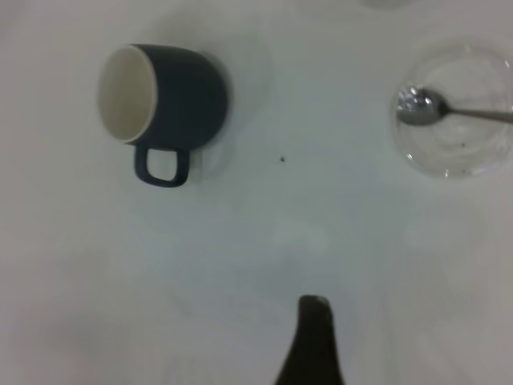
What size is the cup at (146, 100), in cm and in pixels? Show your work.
Real span ≈ 10.8 cm
Opposite edges: (102, 71), (208, 141)
Span in the image = √((208 − 102)² + (141 − 71)²) = 127 px
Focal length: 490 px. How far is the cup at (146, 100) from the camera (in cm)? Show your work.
Distance = focal length × real span ÷ span in the image = 490 × 10.8 ÷ 127 = 41.7 cm
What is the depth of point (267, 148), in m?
0.428
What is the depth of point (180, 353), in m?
0.514
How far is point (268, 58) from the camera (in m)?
0.423
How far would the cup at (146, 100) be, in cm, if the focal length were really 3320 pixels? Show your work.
Distance = focal length × real span ÷ span in the image = 3320 × 10.8 ÷ 127 = 282.3 cm
